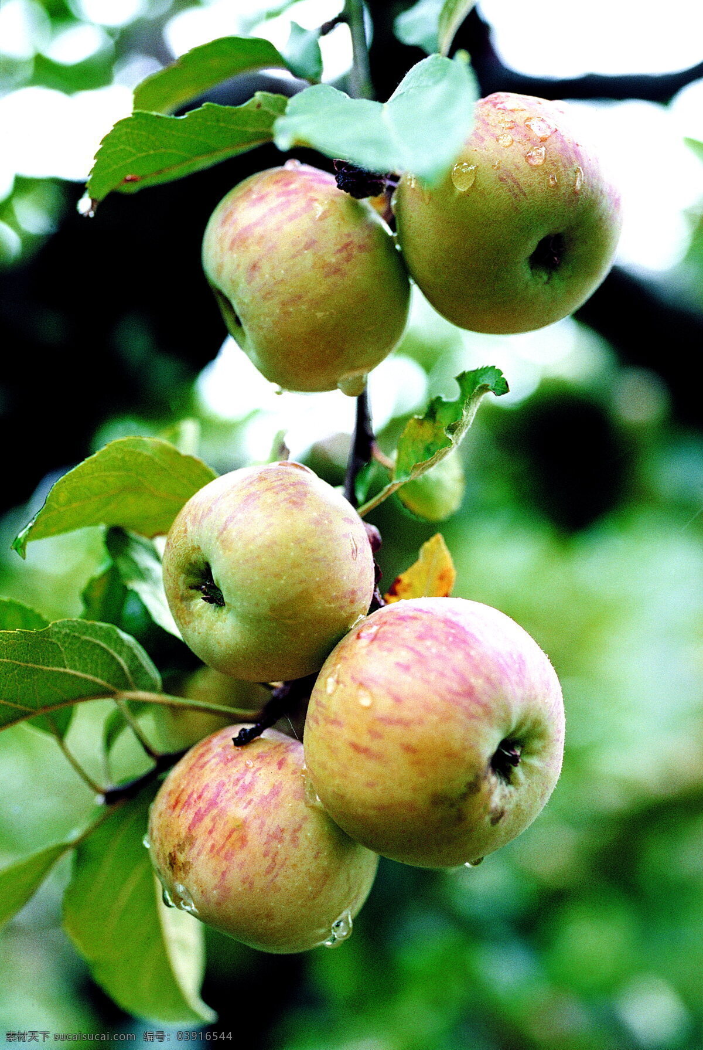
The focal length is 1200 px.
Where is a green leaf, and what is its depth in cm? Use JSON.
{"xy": [133, 924], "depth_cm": 35.6}
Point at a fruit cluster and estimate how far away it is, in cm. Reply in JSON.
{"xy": [306, 553], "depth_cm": 25.8}
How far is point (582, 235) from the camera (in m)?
0.282
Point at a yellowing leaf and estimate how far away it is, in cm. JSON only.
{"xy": [426, 573], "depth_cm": 30.7}
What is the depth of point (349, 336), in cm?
28.6
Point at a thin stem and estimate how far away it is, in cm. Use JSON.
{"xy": [359, 447], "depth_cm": 32.1}
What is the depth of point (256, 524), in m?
0.261
